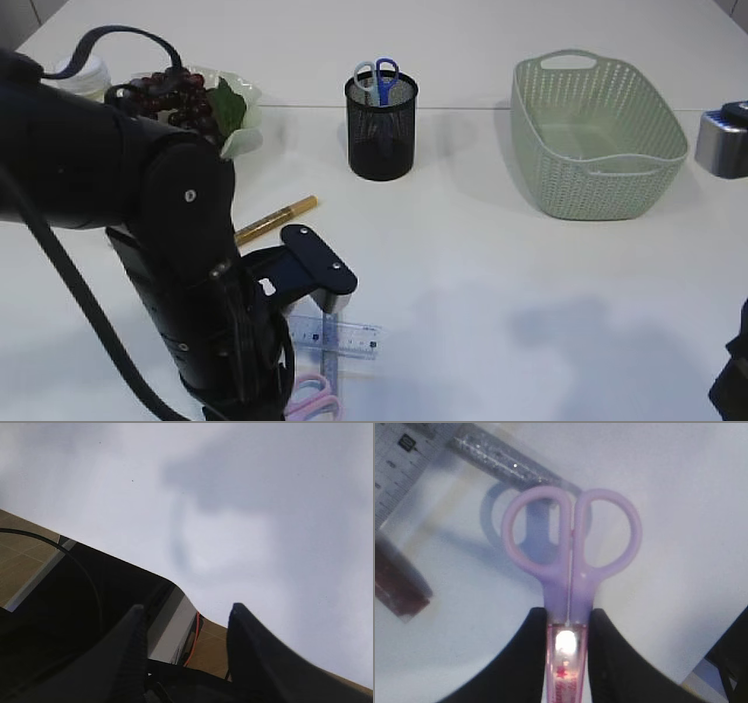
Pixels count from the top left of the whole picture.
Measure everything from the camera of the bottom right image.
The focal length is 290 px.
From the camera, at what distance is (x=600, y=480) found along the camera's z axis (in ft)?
0.447

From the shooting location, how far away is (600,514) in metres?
0.141

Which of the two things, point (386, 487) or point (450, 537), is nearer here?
point (386, 487)

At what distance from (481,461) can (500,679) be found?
85mm

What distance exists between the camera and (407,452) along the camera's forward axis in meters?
0.111

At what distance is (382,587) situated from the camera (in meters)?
0.127

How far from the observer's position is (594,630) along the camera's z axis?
9.8 centimetres

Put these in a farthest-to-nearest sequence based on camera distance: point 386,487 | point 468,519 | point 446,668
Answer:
point 446,668 → point 468,519 → point 386,487

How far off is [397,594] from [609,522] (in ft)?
0.341

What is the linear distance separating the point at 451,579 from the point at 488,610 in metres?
0.024

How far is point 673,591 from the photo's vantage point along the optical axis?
0.522ft

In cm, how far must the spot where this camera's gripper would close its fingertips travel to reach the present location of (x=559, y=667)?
1.6

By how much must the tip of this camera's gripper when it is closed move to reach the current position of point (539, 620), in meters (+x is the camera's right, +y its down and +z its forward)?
(-0.010, -0.007, -0.016)

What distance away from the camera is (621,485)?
0.453ft

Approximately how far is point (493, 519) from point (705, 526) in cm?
10.7

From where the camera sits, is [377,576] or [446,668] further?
[446,668]

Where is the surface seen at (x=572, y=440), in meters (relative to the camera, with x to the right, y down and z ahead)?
(0.005, -0.051, 0.129)

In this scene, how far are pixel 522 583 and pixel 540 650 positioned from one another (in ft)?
0.183

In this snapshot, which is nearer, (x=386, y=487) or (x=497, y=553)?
(x=386, y=487)

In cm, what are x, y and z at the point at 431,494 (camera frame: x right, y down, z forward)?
(-5.8, -2.6, 12.8)

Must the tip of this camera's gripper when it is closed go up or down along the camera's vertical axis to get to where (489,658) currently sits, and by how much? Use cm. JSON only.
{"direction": "down", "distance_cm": 2.5}

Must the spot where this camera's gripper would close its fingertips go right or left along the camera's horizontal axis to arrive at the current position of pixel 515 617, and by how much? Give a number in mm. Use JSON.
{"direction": "left", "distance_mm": 26}

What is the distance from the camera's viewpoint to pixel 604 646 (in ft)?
0.287

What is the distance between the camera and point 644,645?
16.7 cm

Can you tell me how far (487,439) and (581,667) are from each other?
0.333ft

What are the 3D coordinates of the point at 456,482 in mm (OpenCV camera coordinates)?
(-47, -32, 128)

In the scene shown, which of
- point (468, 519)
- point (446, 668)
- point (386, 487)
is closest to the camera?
point (386, 487)
